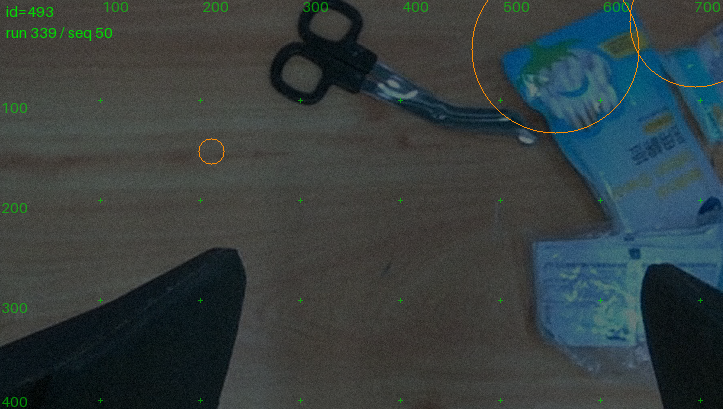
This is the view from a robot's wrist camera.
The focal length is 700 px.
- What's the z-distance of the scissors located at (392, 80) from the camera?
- 375 millimetres
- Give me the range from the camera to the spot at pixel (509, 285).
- 364 millimetres
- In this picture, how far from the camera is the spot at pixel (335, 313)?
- 358 millimetres
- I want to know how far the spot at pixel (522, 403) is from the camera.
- 355 millimetres
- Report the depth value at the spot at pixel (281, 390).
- 351 millimetres
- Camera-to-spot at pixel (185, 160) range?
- 367 millimetres
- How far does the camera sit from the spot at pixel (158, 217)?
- 362 millimetres
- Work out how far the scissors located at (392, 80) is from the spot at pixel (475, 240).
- 97 millimetres
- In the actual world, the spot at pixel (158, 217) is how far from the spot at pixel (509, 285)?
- 183 millimetres
